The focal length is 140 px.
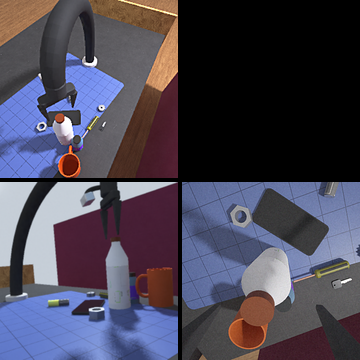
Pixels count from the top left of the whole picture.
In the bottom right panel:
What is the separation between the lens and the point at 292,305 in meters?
0.349

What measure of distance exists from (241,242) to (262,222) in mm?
68

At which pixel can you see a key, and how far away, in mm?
[339,282], 318 mm

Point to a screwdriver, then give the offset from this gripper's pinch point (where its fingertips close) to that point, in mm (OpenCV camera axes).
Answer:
(328, 270), offset (130, -32, 178)

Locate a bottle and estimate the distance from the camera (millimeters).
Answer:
[265,281], 145 millimeters

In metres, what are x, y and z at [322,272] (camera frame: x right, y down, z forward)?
(0.115, 0.003, 0.295)

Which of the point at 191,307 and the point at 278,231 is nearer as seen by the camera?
the point at 278,231

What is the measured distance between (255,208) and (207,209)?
0.349 ft

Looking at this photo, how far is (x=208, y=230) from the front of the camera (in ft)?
1.031

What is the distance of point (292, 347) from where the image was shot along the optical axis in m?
0.648

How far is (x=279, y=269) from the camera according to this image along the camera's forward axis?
0.166 m

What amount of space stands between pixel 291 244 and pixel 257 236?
3.11 inches

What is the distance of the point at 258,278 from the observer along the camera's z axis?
0.149m

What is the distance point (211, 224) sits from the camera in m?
0.310

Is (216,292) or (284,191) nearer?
(284,191)

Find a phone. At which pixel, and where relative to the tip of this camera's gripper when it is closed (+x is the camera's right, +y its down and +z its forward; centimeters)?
(289, 222), offset (4.2, -13.3, 17.0)

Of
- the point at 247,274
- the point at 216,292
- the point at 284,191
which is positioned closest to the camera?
the point at 247,274

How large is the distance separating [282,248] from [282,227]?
0.047 metres

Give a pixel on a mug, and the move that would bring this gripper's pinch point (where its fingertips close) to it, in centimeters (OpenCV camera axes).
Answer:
[246, 333], offset (-5.0, 10.7, 18.4)

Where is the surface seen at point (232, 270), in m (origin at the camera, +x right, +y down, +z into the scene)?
(-0.094, -0.002, 0.336)

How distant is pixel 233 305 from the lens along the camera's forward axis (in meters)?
0.365

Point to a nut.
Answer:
[236,214]

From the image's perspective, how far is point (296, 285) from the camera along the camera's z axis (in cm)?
33.2
